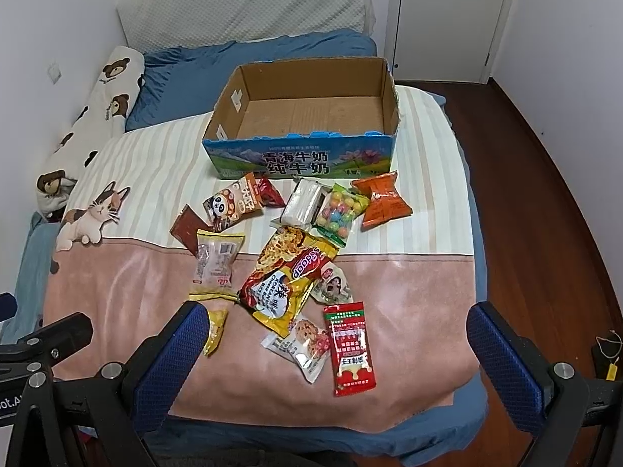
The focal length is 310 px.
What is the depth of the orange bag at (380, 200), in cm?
54.6
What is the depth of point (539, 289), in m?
1.253
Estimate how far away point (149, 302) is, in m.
0.454
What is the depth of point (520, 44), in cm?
155.4
